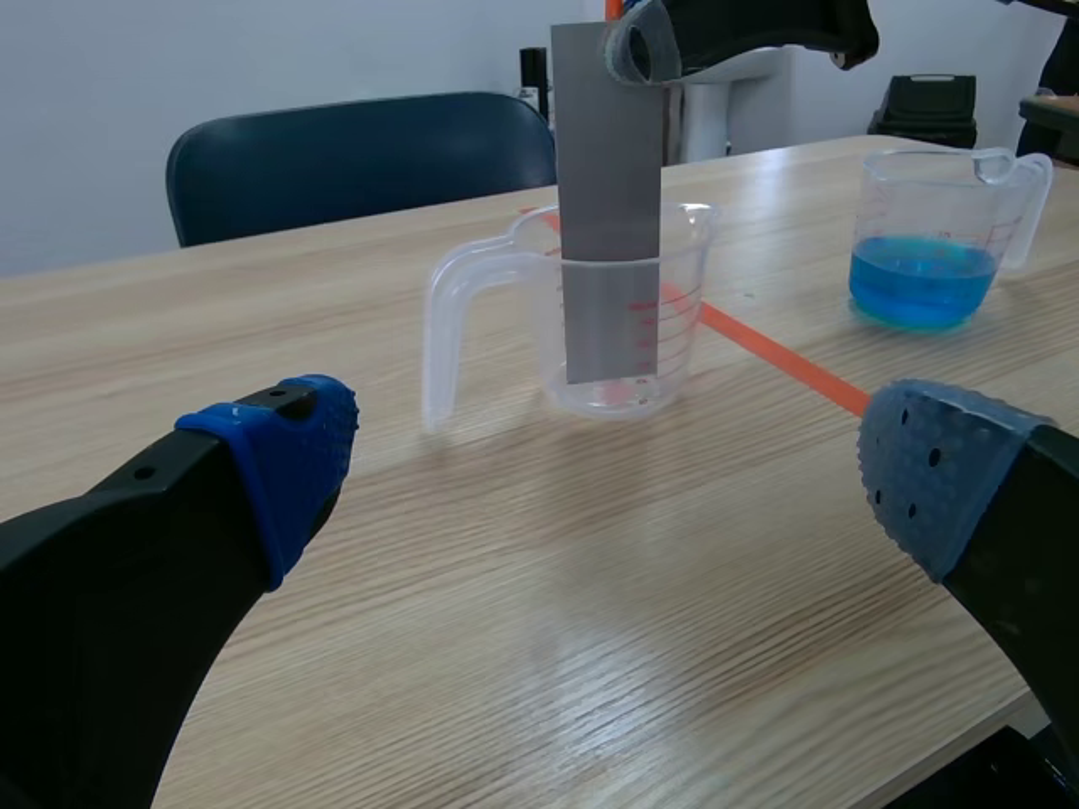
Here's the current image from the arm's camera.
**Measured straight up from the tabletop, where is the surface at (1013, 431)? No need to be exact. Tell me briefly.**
Relative to the tabletop, the height of the surface at (1013, 431) is 5 inches.

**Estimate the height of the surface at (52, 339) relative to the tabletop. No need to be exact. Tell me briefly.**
Measured up from the tabletop, the surface at (52, 339) is at 0 inches.

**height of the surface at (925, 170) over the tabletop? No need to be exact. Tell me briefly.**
The surface at (925, 170) is 3 inches above the tabletop.

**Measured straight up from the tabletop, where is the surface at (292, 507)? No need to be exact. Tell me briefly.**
Relative to the tabletop, the height of the surface at (292, 507) is 5 inches.

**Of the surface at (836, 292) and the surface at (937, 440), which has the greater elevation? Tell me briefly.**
The one that's higher is the surface at (937, 440).

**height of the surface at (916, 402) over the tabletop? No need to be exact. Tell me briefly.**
Measured up from the tabletop, the surface at (916, 402) is at 5 inches.

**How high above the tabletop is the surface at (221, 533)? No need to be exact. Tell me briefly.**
Relative to the tabletop, the height of the surface at (221, 533) is 5 inches.

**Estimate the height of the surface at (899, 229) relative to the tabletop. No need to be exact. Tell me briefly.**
Relative to the tabletop, the height of the surface at (899, 229) is 2 inches.

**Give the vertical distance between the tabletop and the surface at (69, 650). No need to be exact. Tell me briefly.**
Relative to the tabletop, the height of the surface at (69, 650) is 5 inches.

